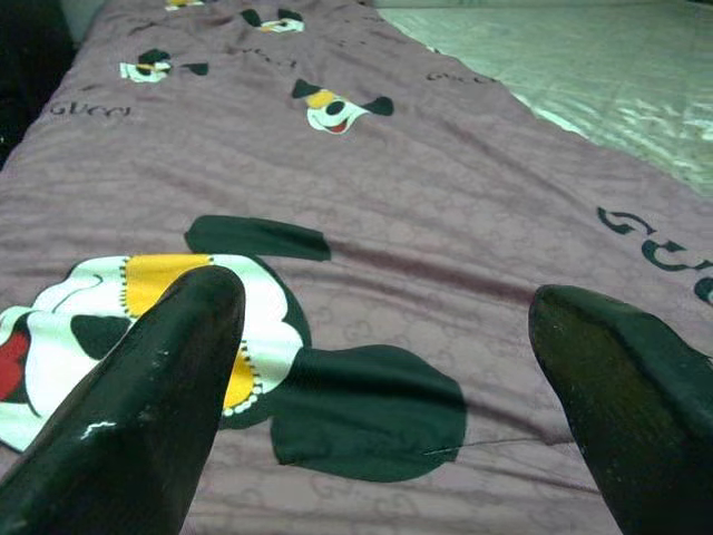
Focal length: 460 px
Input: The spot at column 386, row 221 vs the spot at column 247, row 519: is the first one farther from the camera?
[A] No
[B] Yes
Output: [B]
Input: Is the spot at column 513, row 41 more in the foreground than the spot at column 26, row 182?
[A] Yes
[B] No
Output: [B]
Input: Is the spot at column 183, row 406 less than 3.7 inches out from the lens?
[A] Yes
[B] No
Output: [A]
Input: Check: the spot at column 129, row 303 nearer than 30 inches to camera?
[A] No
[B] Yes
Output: [B]
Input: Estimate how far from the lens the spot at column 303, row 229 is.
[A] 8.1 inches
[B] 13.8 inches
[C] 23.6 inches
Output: [B]
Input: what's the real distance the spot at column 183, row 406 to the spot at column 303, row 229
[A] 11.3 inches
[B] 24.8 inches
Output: [A]
